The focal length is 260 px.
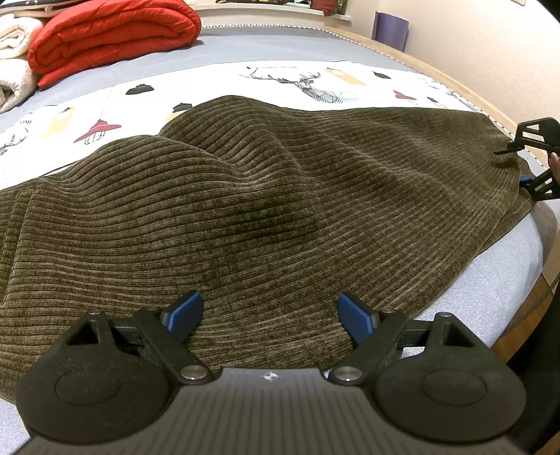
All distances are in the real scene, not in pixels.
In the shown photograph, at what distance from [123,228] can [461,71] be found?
1.538 metres

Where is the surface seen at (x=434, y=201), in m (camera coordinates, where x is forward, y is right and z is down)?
(0.196, 0.143, -0.028)

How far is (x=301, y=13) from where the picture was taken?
1075mm

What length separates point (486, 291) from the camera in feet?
0.562

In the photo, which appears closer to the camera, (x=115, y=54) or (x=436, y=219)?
(x=436, y=219)

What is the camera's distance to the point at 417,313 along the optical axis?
150mm

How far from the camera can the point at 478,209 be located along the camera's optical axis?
211 millimetres

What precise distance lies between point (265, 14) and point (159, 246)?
4.860 ft

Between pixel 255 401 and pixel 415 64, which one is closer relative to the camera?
pixel 255 401

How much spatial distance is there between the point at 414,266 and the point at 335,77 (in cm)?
49.8

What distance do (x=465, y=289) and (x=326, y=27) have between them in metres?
1.630

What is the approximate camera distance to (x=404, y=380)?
0.053m

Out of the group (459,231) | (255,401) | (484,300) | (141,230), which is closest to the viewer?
(255,401)

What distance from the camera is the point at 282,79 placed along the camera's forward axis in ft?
1.448

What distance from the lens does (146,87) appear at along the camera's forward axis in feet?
1.314

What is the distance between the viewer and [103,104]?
0.356 m

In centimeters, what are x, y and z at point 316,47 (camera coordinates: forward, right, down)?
(73.7, 15.5, -65.3)

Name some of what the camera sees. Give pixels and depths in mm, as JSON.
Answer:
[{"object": "bed", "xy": [490, 280], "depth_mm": 180}]
